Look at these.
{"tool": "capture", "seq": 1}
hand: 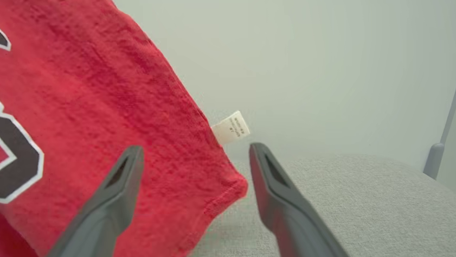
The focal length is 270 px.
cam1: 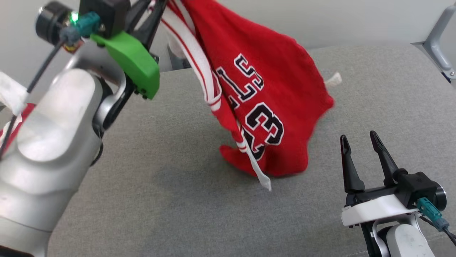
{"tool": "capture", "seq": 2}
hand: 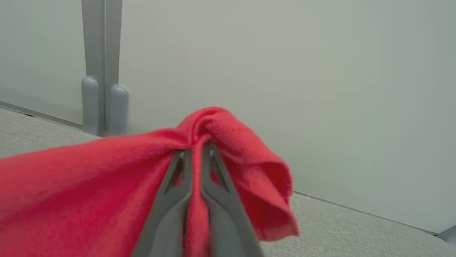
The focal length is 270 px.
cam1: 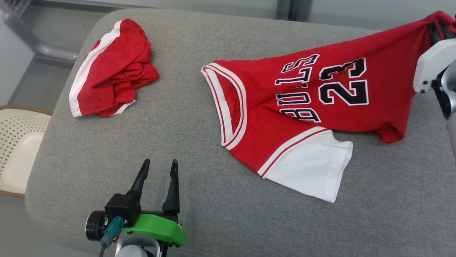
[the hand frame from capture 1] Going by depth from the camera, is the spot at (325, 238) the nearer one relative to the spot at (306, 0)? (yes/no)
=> yes
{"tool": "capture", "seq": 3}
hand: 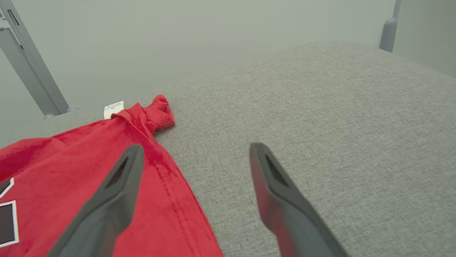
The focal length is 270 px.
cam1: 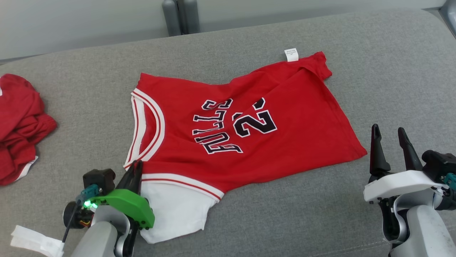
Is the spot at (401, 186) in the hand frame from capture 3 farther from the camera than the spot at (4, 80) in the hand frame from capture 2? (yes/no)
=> no
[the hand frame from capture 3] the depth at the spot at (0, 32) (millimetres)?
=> 524 mm
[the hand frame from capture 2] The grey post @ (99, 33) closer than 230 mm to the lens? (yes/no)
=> no
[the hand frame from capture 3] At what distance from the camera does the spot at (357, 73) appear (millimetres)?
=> 357 mm
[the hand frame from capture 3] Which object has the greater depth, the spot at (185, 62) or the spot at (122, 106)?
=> the spot at (185, 62)
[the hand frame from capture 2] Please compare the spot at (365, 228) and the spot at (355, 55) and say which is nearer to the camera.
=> the spot at (365, 228)
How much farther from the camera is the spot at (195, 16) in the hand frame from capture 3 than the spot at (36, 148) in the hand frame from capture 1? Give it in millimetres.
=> 502 mm
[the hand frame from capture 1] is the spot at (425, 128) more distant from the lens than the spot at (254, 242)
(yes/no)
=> yes
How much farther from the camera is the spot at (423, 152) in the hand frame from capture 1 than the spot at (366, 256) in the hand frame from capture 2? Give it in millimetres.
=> 585 mm
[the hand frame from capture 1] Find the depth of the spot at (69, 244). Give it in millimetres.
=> 60 mm
